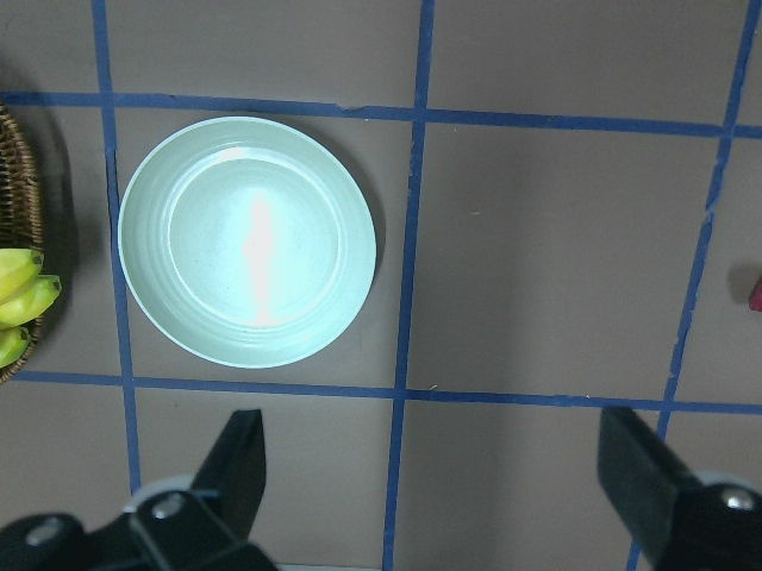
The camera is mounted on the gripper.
What distance is the plate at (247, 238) from the camera at?
A. 1.8 in B. 3.8 in C. 8.2 in D. 17.7 in
D

Identify whether the plate is left or right of the gripper in the image.
A. right B. left
B

For pointing straight at the plate, is the needed shift up or down in the camera frame?
A. down B. up
B

